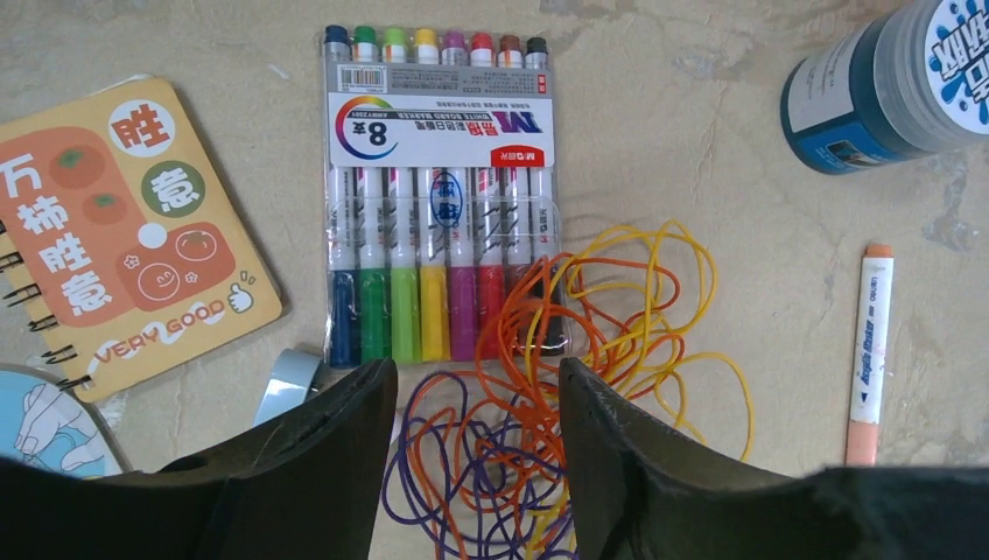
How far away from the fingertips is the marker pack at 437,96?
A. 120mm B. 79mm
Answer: A. 120mm
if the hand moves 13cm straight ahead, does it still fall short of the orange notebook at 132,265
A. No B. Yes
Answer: A. No
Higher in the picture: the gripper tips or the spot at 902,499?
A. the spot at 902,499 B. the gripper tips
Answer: B. the gripper tips
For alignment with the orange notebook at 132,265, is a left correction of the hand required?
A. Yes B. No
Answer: A. Yes
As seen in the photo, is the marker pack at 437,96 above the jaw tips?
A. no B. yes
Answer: B. yes
